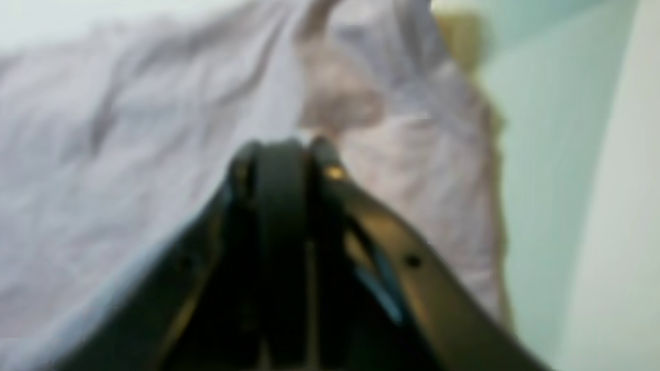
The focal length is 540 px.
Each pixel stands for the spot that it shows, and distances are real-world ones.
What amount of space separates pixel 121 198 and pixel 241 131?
0.085 m

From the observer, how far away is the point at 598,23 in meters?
0.368

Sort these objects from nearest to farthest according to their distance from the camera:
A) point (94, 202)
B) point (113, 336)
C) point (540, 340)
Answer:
point (113, 336) < point (540, 340) < point (94, 202)

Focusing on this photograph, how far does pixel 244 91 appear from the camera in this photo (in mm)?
357

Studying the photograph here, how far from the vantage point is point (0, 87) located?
0.391 meters

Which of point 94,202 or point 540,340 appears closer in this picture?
point 540,340

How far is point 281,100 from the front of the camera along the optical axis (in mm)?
344

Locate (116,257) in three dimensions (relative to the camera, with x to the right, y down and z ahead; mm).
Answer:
(-124, 42, 303)

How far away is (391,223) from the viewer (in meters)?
0.091

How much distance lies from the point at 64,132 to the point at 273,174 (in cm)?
30.9

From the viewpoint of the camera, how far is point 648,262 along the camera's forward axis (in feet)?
0.887

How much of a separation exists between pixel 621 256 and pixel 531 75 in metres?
0.130

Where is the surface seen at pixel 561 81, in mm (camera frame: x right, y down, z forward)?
(142, -63, 342)

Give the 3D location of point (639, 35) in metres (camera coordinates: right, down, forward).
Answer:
(0.197, -0.095, 0.358)

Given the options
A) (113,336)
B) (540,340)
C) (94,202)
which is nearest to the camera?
(113,336)

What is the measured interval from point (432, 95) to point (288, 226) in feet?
0.852

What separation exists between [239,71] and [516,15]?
19.3 centimetres

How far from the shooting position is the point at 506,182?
0.305 metres

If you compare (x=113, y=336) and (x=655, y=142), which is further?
(x=655, y=142)

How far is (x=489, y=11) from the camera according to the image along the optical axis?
385mm

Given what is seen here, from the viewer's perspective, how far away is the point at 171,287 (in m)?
0.077

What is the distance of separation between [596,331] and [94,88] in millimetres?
344

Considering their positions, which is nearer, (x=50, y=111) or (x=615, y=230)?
(x=615, y=230)
